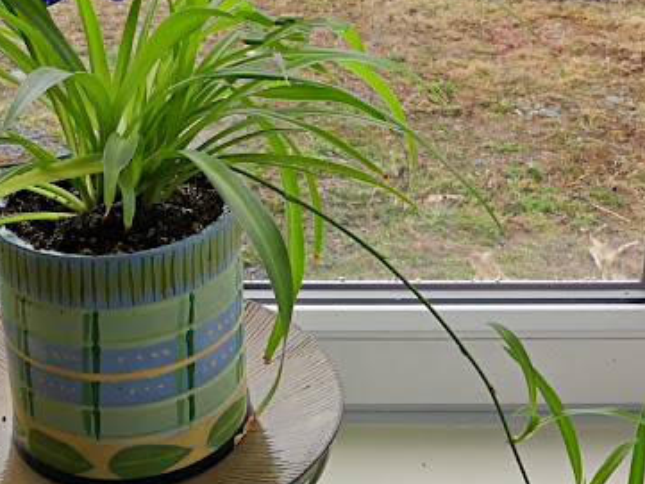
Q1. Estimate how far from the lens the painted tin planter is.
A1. 100.8 centimeters

